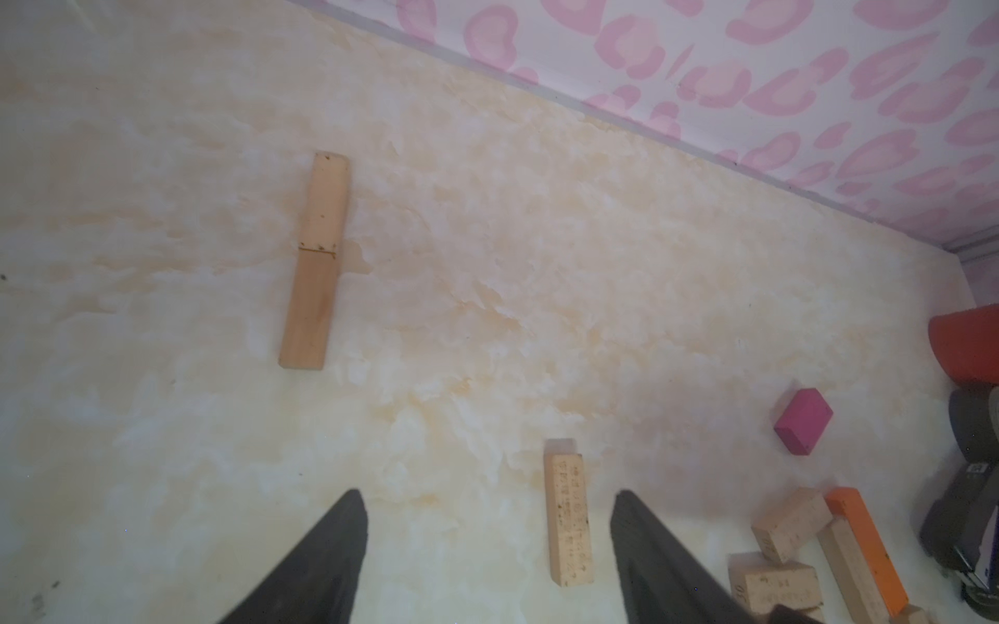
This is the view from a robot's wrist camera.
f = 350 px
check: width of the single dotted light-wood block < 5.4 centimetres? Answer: yes
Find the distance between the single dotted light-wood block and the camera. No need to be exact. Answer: approximately 24 centimetres
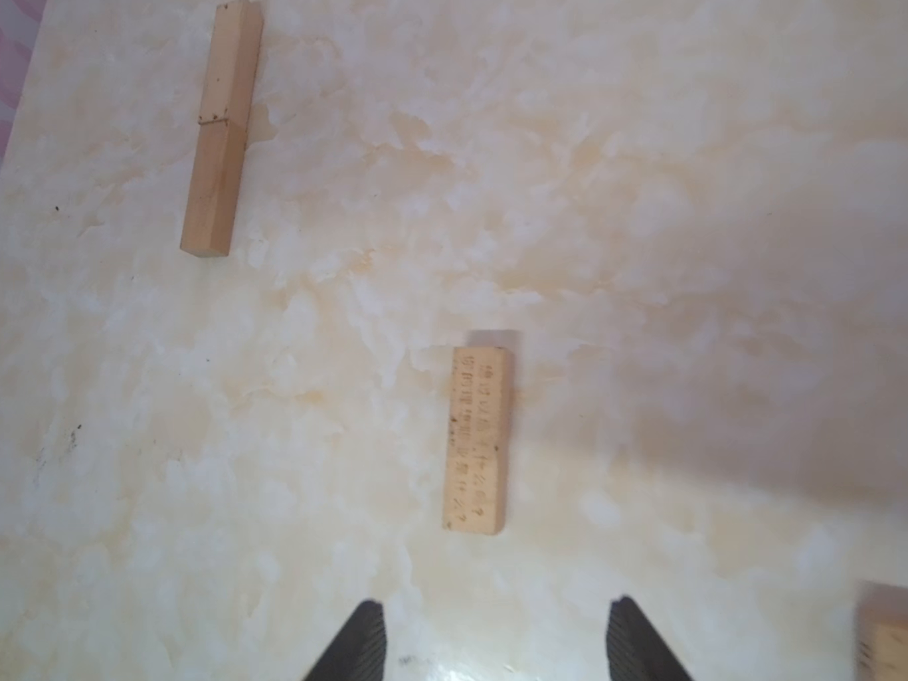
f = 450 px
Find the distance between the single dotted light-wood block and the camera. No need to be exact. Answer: approximately 20 centimetres
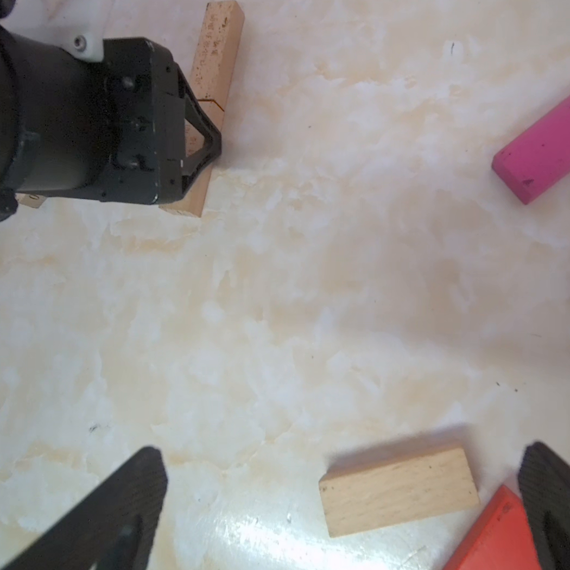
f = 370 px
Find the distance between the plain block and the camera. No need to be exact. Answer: approximately 18 centimetres
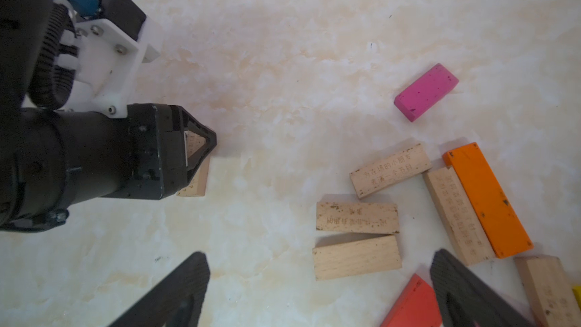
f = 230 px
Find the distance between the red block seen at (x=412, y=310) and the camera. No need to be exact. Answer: approximately 18 centimetres
